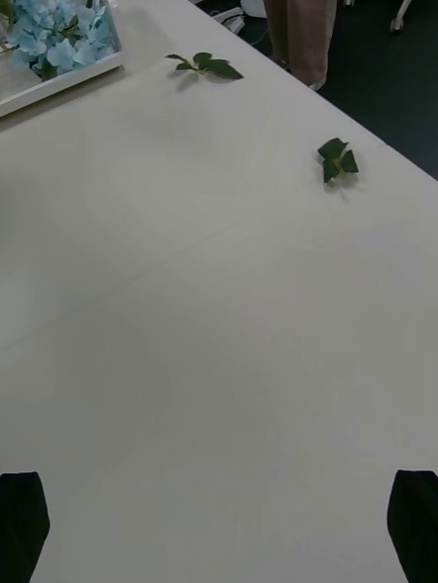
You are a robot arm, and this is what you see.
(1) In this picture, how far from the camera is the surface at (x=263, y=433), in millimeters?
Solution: 391 mm
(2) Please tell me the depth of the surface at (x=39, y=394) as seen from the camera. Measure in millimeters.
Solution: 450 mm
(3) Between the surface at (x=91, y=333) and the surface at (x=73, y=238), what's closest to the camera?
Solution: The surface at (x=91, y=333)
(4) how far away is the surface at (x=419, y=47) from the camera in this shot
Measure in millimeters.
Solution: 1932 mm
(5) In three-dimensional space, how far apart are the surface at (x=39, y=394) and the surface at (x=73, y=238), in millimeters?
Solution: 234 mm
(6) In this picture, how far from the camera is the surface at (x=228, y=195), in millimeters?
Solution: 565 mm
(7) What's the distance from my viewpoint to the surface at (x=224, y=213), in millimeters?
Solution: 548 mm
